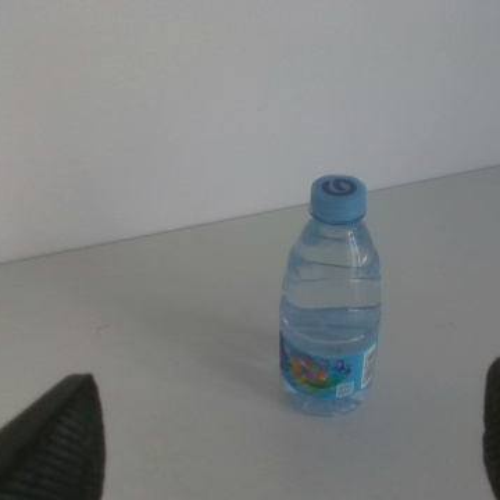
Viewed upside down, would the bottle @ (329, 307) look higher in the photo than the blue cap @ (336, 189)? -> yes
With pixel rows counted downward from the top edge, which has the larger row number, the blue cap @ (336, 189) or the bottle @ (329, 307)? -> the bottle
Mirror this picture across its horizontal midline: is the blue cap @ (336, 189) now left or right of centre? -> right
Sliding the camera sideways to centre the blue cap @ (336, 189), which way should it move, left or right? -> right
